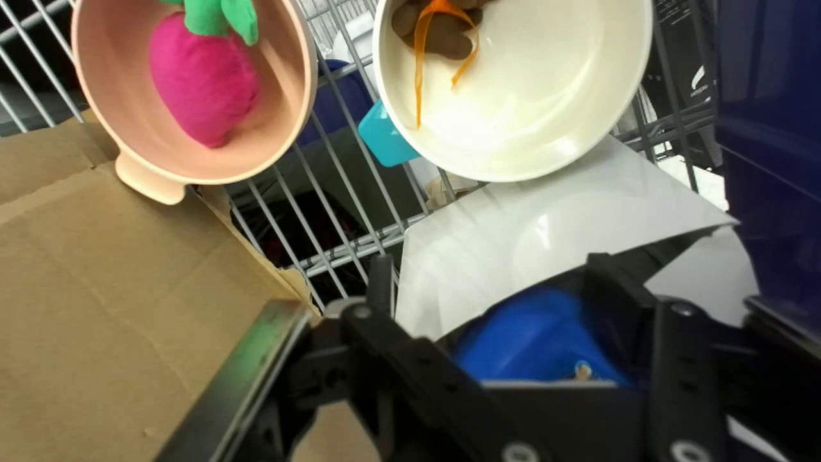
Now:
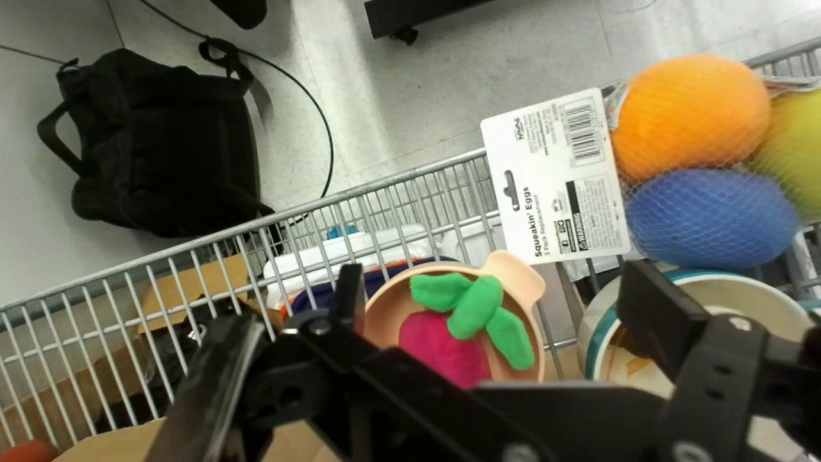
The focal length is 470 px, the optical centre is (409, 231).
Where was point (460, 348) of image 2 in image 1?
[202, 46]
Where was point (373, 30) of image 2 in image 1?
out of view
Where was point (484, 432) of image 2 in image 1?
on the gripper
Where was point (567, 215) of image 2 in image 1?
out of view
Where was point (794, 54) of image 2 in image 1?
out of view
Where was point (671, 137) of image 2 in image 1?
out of view
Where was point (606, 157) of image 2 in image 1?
out of view
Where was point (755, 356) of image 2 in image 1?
on the gripper
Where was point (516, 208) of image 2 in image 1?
out of view
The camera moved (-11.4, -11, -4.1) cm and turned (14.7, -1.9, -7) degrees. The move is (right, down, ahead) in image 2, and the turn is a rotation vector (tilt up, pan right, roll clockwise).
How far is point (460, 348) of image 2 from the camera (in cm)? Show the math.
Match in image 1: (202, 46)
Lens distortion: small
With the camera's turn undone = (202, 46) rotated by (-14.7, 1.9, 7) degrees = (249, 156)
Shift in x = 249 - 460 = -211 px
Pixels from centre = 249 - 409 = -160 px
Depth = (focal length * move right - pixels from centre * move ahead) / shift = (470 * (-11.4) - (-160) * (-4.1)) / (-211) = (-5358 - 656) / (-211) = -6014 / (-211) = 28.5 cm
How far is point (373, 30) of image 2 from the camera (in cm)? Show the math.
Match in image 1: out of view, so can't triangulate
Estimated depth ≈ 91.6 cm
